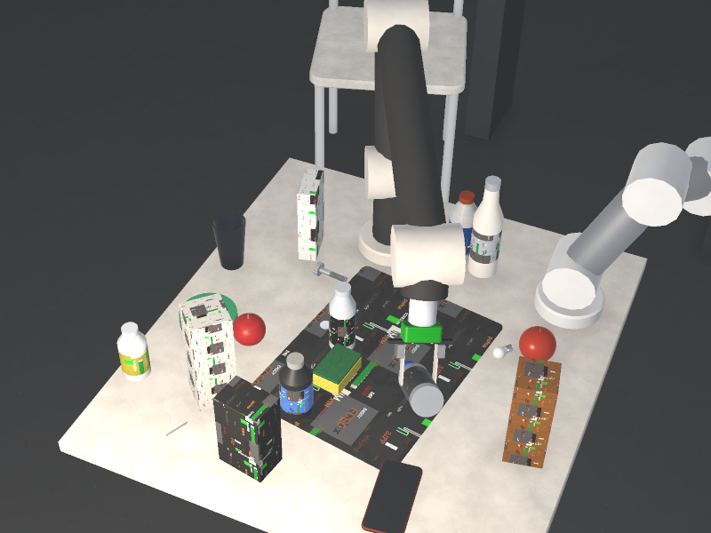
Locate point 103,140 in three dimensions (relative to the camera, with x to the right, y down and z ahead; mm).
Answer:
(-829, -414, 3649)

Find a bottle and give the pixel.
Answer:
[486, 232]

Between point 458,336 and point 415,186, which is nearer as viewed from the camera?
point 415,186

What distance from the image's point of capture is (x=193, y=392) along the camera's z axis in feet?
6.659

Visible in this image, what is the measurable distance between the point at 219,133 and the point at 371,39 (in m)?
1.692

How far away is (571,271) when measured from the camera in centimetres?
209.1

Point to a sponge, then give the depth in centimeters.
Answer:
[337,369], 204.0 centimeters

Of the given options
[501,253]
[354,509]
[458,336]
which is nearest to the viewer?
[354,509]

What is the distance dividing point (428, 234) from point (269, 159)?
1810 millimetres

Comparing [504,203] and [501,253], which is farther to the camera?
[504,203]

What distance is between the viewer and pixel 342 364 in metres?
2.048

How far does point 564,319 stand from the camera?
215.8cm

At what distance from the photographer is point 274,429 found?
1.852 metres

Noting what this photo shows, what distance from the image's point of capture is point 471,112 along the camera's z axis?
11.925ft

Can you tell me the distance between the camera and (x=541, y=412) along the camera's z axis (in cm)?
182.9

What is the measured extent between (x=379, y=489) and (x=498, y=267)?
2.056ft

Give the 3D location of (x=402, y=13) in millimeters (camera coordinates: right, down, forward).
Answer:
(86, -468, 2056)

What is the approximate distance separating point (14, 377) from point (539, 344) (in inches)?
58.08

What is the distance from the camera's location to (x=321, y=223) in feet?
7.595
